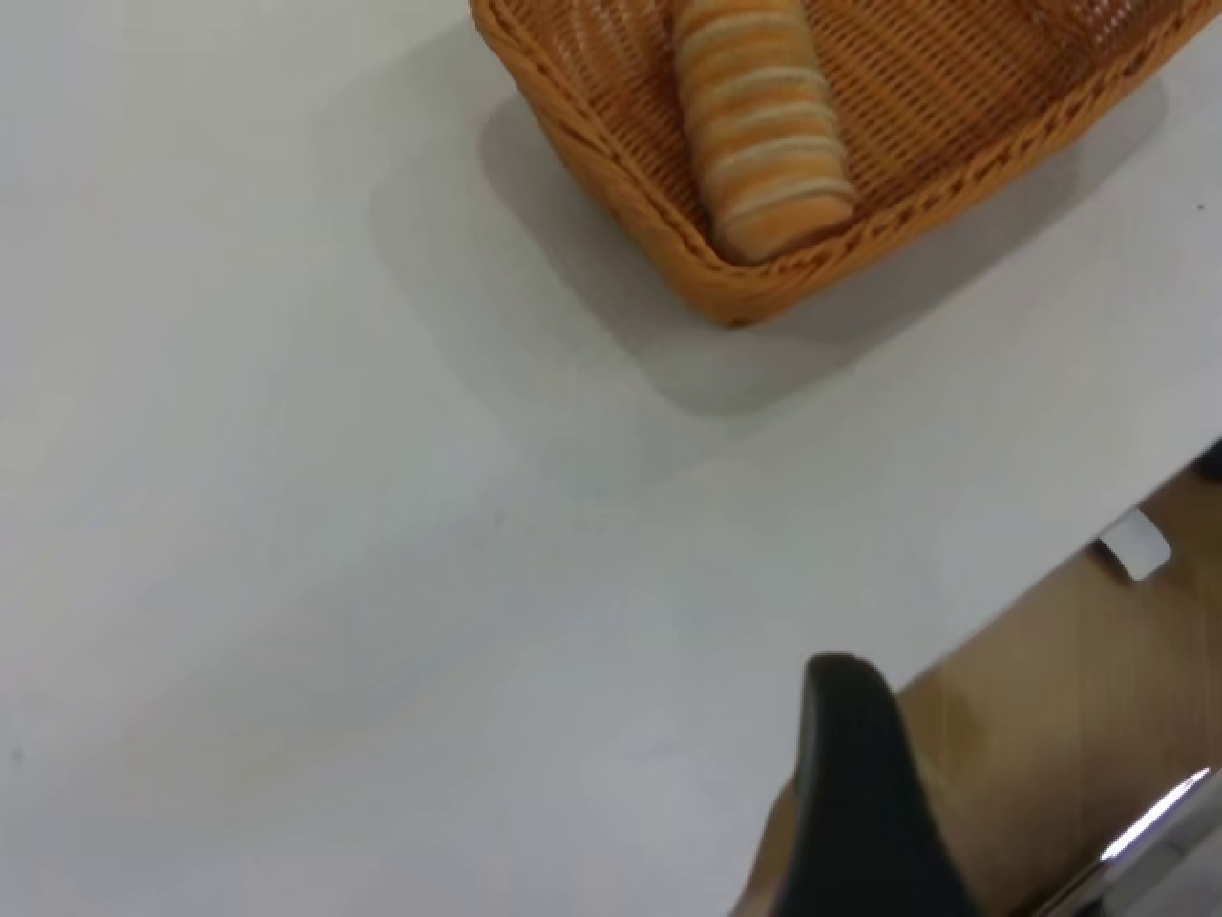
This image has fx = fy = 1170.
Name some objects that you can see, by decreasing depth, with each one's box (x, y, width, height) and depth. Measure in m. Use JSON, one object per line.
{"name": "brown wicker basket", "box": [472, 0, 750, 325], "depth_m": 0.551}
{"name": "bread loaf", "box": [674, 0, 183, 264], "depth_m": 0.483}

